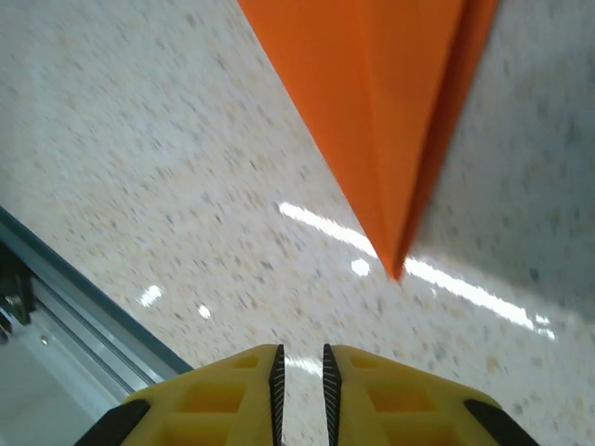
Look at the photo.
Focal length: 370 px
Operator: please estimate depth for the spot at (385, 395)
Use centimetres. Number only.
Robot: 7.0
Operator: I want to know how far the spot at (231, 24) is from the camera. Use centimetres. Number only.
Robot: 14.3
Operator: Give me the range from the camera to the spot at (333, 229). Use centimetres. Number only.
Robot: 14.2
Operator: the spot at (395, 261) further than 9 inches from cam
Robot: Nope.
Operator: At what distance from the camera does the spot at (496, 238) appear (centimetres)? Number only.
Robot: 11.0
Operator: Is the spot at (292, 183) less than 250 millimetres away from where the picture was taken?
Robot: Yep.
